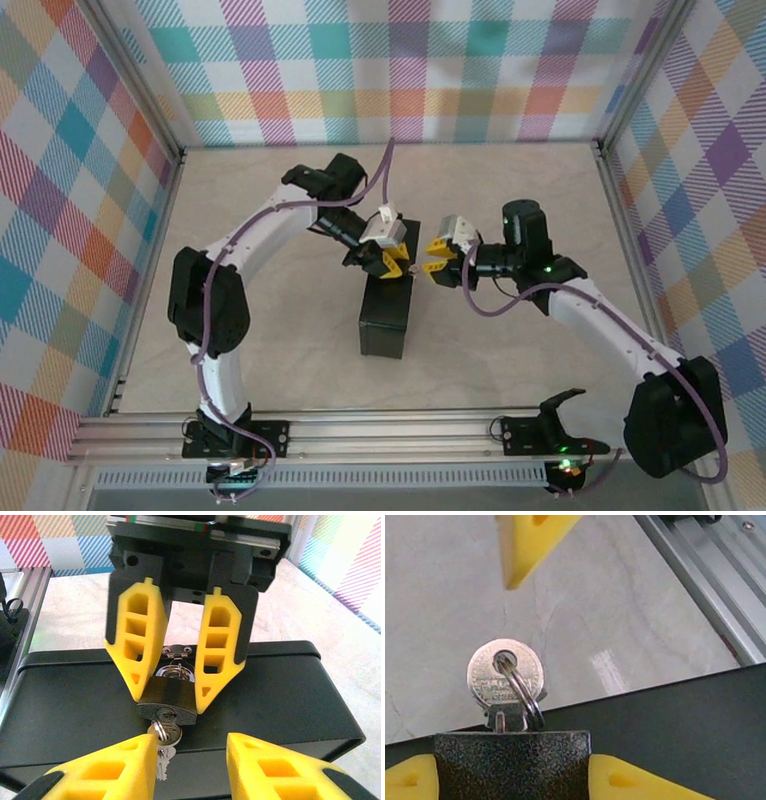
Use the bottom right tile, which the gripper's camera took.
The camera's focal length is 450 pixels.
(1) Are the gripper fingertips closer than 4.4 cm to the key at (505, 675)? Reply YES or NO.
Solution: YES.
